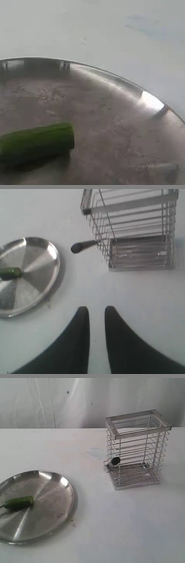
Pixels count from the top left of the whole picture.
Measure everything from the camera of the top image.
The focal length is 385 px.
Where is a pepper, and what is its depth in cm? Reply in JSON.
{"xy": [31, 143], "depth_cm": 31.3}
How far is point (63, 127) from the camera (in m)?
0.33
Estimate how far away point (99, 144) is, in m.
0.36
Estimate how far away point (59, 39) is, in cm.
50.5
